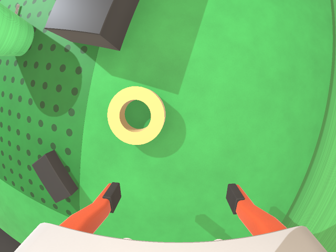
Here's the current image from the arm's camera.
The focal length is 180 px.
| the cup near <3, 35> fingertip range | 9.8 inches |
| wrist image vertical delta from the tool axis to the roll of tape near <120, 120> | 1.9 inches up |
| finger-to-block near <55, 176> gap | 6.1 inches |
